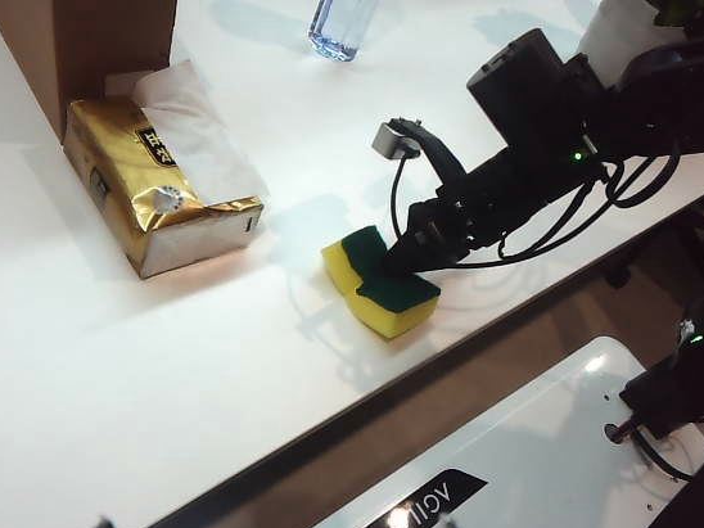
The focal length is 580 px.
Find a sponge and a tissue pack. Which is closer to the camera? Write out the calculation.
Sponge: pixel (392, 305), depth ≈ 48.7 cm
Tissue pack: pixel (166, 230), depth ≈ 42.1 cm
Depths: 42.1 < 48.7
Closer: tissue pack
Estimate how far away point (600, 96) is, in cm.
38.6
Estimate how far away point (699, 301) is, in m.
0.506
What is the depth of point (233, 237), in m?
0.480
